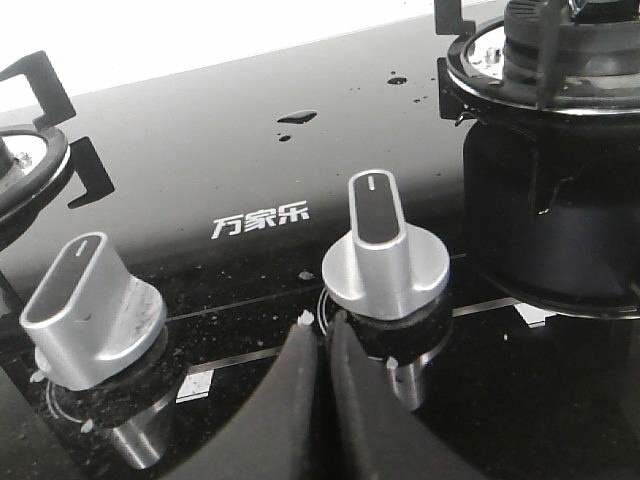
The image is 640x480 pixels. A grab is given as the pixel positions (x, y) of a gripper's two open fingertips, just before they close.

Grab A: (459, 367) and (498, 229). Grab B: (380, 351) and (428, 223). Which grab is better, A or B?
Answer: B

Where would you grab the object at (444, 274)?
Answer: [[298, 295], [481, 264]]

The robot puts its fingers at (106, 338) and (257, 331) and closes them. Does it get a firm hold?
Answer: No

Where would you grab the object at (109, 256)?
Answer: [[40, 461], [184, 254]]

